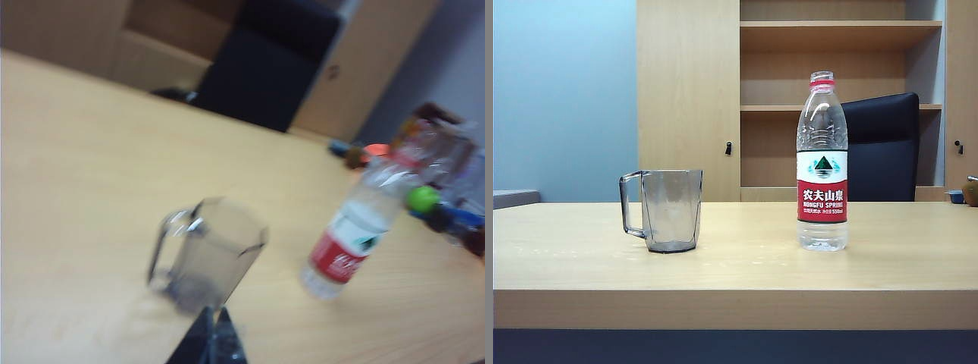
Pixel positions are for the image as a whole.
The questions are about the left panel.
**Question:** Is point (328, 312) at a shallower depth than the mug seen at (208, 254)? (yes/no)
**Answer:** No.

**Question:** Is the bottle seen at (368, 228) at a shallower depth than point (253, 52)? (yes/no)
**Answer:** Yes.

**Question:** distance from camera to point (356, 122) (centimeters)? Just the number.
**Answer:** 214.9

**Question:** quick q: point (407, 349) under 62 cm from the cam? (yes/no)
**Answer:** Yes.

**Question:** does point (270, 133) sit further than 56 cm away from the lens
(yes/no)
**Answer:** Yes.

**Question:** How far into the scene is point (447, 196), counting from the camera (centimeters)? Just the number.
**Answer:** 109.3

